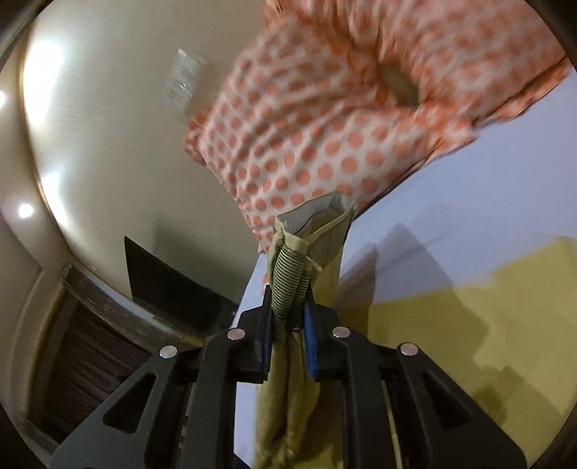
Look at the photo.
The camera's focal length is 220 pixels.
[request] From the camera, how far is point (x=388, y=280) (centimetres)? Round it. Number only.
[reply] 23
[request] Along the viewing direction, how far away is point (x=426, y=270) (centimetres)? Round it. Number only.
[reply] 19
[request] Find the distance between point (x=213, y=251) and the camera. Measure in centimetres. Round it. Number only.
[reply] 92
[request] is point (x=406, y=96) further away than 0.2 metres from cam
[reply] yes
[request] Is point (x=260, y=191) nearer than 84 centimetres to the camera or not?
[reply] yes
